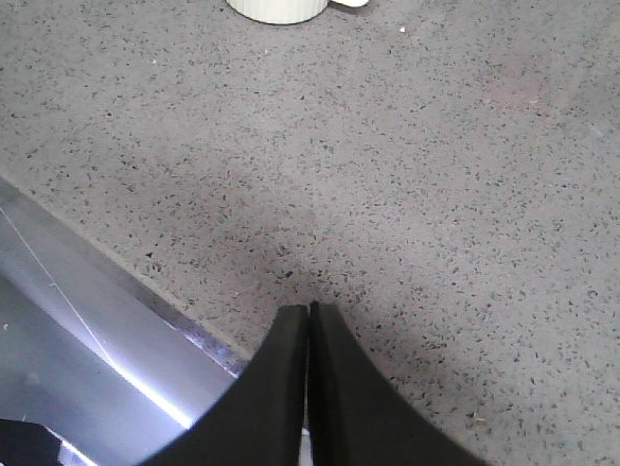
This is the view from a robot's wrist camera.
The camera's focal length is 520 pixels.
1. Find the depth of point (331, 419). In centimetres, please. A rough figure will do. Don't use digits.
Seven centimetres
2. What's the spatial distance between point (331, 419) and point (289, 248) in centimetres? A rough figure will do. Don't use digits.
Eighteen centimetres
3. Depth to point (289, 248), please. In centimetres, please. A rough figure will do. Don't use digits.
Twenty-five centimetres
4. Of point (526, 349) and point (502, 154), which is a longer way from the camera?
Point (502, 154)
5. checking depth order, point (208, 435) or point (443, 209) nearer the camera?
Point (208, 435)
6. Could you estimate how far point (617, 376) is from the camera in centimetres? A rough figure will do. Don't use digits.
Twenty-four centimetres
